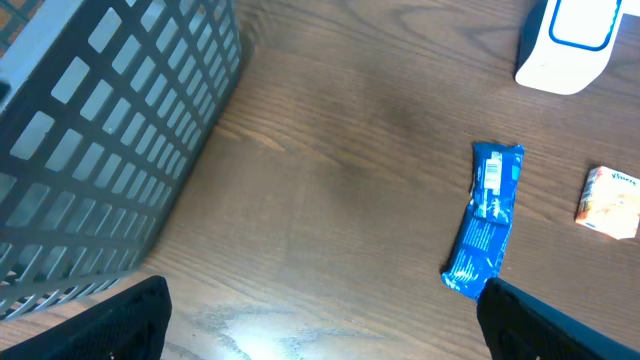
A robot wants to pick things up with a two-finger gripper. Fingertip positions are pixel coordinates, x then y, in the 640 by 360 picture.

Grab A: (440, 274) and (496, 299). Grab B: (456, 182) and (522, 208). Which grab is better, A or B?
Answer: B

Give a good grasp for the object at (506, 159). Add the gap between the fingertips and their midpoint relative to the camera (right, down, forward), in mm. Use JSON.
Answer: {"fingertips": [[457, 201], [515, 213]], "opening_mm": 72, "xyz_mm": [202, 33, 398]}

